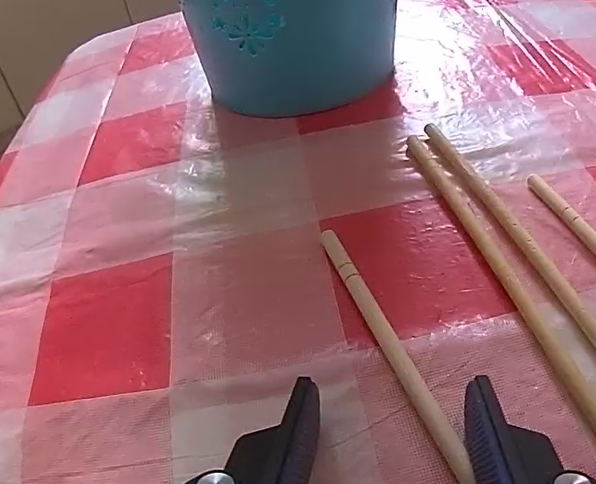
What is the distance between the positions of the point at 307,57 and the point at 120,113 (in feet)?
0.396

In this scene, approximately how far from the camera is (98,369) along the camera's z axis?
0.498 feet

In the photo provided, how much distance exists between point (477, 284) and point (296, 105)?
12.4 centimetres

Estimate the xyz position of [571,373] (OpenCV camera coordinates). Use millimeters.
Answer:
(75, 36, 118)

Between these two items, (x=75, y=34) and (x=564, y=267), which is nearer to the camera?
(x=564, y=267)

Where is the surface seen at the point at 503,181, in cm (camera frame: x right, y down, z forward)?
(7.8, -2.4, 17.7)

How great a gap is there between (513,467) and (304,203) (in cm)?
12.9

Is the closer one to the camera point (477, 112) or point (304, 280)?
point (304, 280)

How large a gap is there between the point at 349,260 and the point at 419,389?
0.051 metres

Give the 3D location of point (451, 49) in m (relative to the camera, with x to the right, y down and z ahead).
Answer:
(0.082, -0.109, 0.252)

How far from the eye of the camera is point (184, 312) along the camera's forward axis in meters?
0.162

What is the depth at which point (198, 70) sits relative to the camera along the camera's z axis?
11.13 inches

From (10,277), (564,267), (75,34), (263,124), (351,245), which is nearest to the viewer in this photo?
(564,267)

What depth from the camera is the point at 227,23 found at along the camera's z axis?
19.7 cm

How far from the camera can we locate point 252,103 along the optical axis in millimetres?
229

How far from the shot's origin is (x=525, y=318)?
13.5 cm

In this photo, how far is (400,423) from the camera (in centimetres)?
12.2

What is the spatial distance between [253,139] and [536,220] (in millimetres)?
127

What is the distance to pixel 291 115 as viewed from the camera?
0.754 feet

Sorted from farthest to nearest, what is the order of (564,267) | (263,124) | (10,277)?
1. (263,124)
2. (10,277)
3. (564,267)

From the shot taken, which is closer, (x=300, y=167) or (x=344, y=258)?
(x=344, y=258)

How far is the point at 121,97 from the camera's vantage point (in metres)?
0.277

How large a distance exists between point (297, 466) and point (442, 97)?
18.5cm
